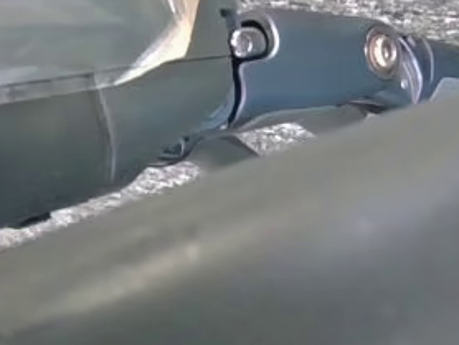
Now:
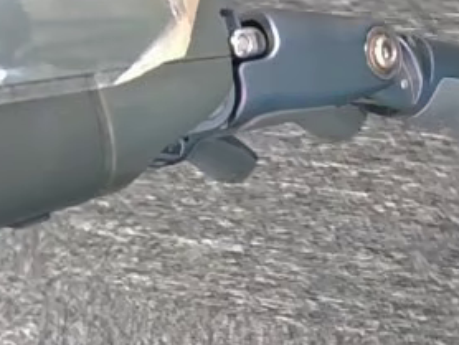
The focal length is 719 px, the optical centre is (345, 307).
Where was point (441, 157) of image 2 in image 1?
out of view
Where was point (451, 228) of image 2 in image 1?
out of view
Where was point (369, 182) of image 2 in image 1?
out of view
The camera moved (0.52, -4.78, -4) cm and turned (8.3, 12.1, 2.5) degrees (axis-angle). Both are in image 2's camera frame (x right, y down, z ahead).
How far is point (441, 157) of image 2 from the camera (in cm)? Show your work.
In image 1: out of view, so can't triangulate
Depth ~ 74.9 cm
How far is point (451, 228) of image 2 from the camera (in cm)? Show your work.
In image 1: out of view, so can't triangulate
Depth ~ 75.2 cm
